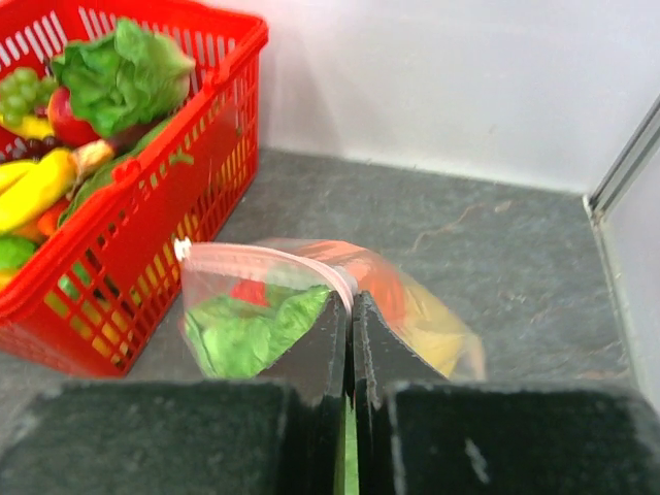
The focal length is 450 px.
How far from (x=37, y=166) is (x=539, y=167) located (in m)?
0.691

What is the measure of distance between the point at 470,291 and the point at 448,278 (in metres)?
0.034

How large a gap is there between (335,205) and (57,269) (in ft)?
1.378

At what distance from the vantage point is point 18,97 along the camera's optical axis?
531mm

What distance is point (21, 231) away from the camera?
0.442m

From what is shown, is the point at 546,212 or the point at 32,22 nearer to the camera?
the point at 32,22

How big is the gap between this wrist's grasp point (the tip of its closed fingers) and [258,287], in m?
0.038

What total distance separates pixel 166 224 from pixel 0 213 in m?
0.142

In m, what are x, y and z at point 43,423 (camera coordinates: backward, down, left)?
(-0.033, 0.013, 0.021)

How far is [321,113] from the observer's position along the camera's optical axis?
72.6cm

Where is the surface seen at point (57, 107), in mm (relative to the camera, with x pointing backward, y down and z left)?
(-520, -158, 308)

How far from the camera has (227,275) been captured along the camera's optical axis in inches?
6.99

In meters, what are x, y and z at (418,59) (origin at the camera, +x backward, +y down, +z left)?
(-0.625, -0.267, -0.126)

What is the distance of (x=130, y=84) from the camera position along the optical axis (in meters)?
0.495

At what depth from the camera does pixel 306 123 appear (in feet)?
2.442

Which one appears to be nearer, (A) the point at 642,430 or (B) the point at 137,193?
(A) the point at 642,430

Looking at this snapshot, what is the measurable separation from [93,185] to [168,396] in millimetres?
458

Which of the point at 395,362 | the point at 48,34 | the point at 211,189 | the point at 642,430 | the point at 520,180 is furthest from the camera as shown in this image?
the point at 520,180

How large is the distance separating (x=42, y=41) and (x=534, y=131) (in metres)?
0.701

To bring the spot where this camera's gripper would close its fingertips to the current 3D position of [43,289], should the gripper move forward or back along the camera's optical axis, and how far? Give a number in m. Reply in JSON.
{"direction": "forward", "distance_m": 0.172}

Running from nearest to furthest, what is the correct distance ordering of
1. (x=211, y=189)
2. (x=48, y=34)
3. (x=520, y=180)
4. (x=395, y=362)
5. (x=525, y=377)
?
(x=395, y=362) < (x=525, y=377) < (x=211, y=189) < (x=48, y=34) < (x=520, y=180)

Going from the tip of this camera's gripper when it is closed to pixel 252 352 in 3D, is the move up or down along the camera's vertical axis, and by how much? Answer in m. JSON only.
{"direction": "down", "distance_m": 0.022}

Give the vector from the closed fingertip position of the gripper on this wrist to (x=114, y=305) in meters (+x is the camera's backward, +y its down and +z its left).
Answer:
(-0.292, 0.039, 0.214)

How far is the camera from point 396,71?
0.646 meters

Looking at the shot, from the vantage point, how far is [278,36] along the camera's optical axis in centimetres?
64.4

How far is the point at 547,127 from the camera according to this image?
0.659m

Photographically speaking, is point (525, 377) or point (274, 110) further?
point (274, 110)
